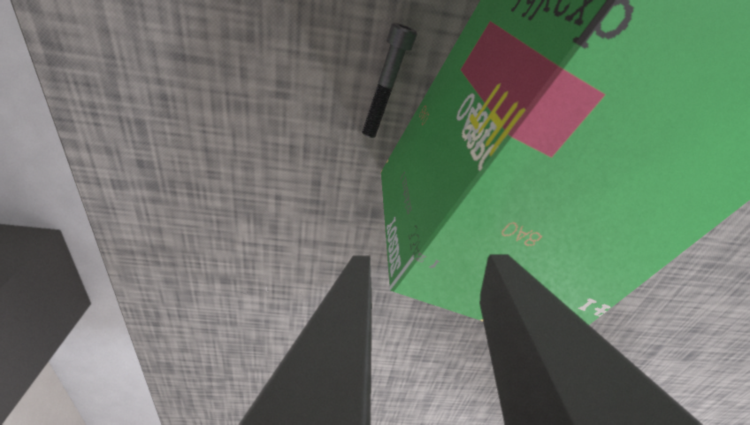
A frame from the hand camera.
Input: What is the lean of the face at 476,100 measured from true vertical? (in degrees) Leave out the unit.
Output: 0
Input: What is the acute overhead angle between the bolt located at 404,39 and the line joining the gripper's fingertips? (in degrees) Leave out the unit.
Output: 71
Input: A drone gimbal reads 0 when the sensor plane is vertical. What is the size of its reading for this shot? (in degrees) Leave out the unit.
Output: 54
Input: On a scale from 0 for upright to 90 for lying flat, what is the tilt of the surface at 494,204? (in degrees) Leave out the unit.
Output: 90
